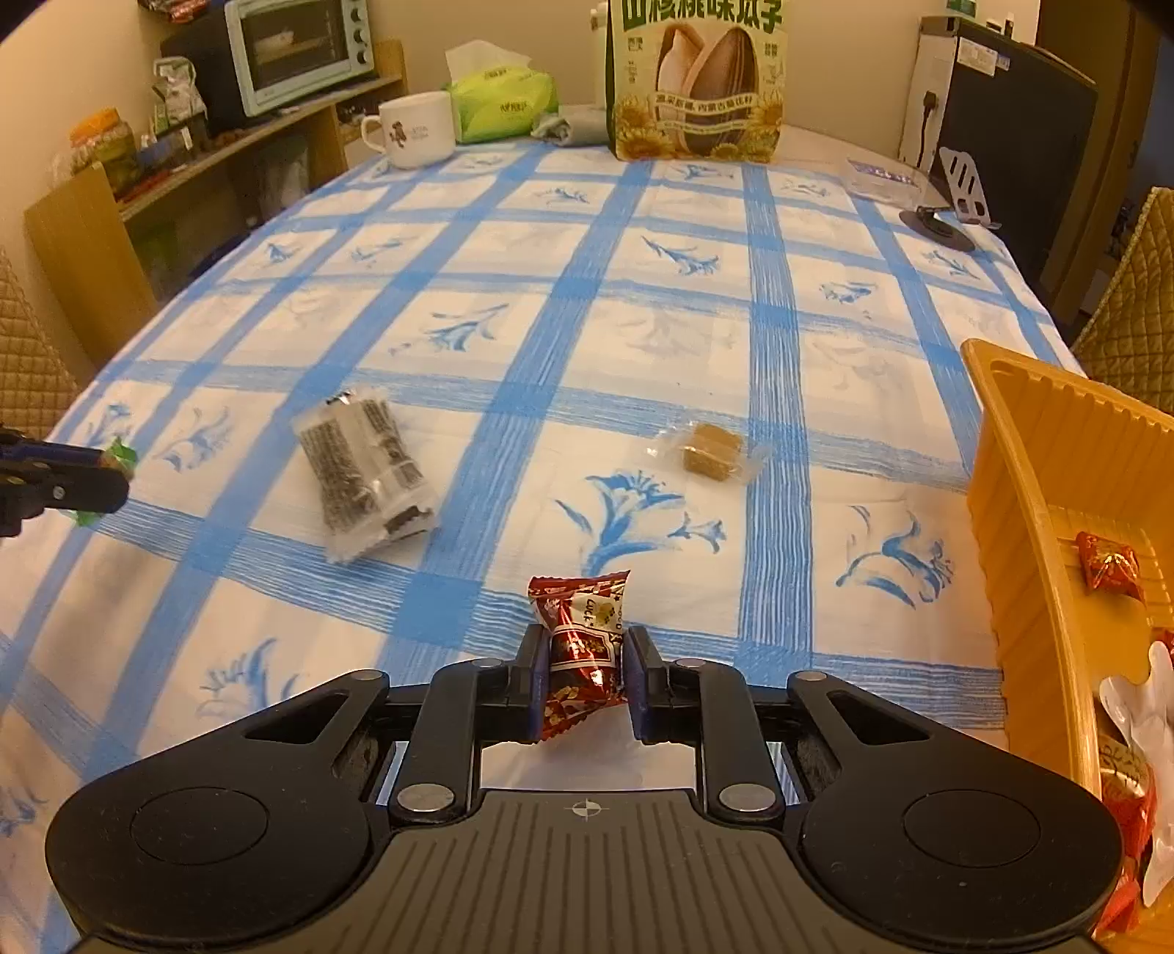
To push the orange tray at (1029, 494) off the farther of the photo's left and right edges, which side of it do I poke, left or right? right
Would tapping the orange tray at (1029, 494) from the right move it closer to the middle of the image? yes
